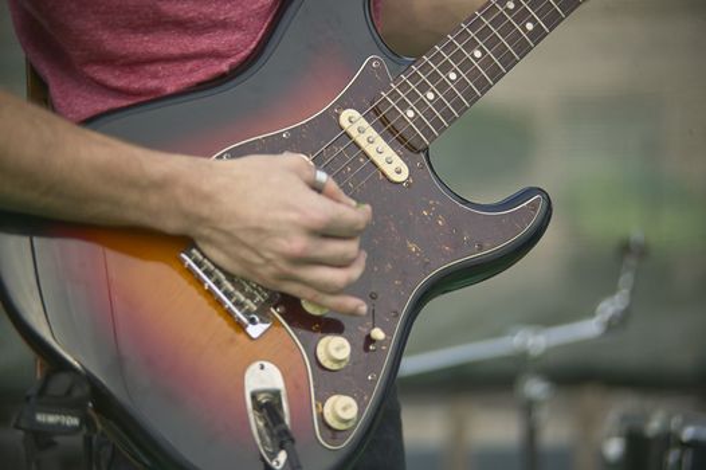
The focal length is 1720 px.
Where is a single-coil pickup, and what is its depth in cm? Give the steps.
Position in the image: (373, 145)
Edge pixels: (342, 112), (404, 180)
Span in the image = √((404 − 342)² + (180 − 112)²) = 92 px
Real span ≈ 7.0 cm
Depth = focal length × real span / span in the image = 1720 × 7.0 / 92 = 130.9 cm
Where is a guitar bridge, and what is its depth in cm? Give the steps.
Position in the image: (232, 293)
Edge pixels: (183, 251), (271, 324)
Span in the image = √((271 − 183)² + (324 − 251)²) = 114 px
Real span ≈ 8.1 cm
Depth = focal length × real span / span in the image = 1720 × 8.1 / 114 = 122.2 cm
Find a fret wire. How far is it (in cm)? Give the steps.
Position in the image: (446, 75)
Edge pixels: (434, 46), (466, 105)
Span in the image = √((466 − 434)² + (105 − 46)²) = 67 px
Real span ≈ 5.3 cm
Depth = focal length × real span / span in the image = 1720 × 5.3 / 67 = 136.1 cm
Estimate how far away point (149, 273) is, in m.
1.204
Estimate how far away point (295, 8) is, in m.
1.312
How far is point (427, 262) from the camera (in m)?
1.283
